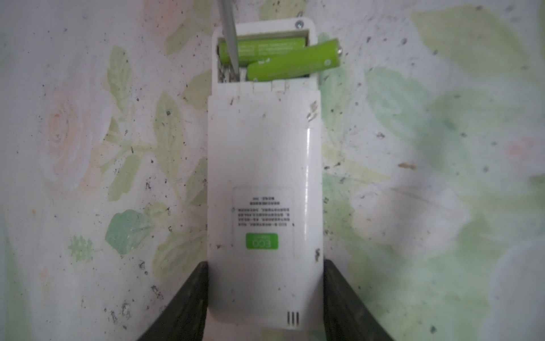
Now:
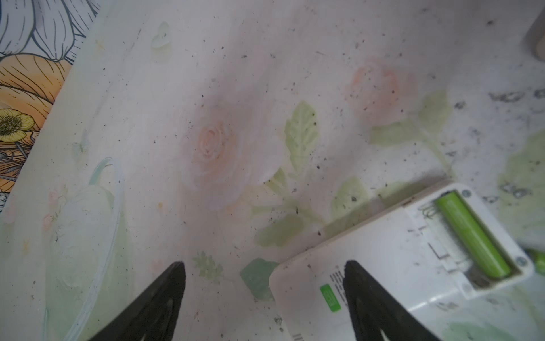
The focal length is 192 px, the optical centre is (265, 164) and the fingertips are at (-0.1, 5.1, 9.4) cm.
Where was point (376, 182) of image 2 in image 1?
[179, 87]
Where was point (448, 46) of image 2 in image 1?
out of view
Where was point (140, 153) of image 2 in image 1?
[9, 169]
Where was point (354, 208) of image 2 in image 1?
[170, 121]
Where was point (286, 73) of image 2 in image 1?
[97, 28]
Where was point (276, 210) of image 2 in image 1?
[117, 159]
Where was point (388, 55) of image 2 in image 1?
out of view
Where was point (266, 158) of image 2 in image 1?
[100, 114]
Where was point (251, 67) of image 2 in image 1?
[72, 37]
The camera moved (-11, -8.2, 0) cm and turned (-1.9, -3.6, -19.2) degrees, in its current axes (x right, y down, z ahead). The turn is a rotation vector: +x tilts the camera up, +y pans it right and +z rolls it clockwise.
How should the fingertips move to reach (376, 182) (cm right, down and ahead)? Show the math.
Match in image 1: (179, 87)
Lens distortion: small
With the camera's turn undone = (179, 87) rotated by (1.9, 3.6, 19.2) degrees = (222, 59)
Shift in x = 222 - 376 = -154 px
Pixels from centre = 222 - 265 = -43 px
Depth = (focal length × move right - pixels from centre × move ahead) / shift = (192 × (-11) - (-43) × 0) / (-154) = (-2112 - 0) / (-154) = -2112 / (-154) = 13.7 cm
Right of the camera = (x - centre x) × depth / focal length = (376 - 265) × 13.7 / 192 = 7.9 cm
Down from the camera = (y - centre y) × depth / focal length = (182 - 164) × 13.7 / 192 = 1.3 cm
From the fingertips = (right, down, depth) - fingertips = (7.9, 1.3, 13.7) - (-0.1, 5.1, 9.4) = (8.0, -3.8, 4.3) cm
Between the fingers? no
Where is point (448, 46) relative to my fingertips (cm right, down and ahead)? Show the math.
Match in image 1: out of view, so can't triangulate
Depth by eye ≈ 12.8 cm
Right of the camera ≈ 12.3 cm
Down from the camera ≈ -7.3 cm
From the fingertips = (right, down, depth) - fingertips = (12.3, -7.3, 12.8) - (-0.1, 5.1, 9.4) = (12.4, -12.4, 3.4) cm
Between the fingers? no
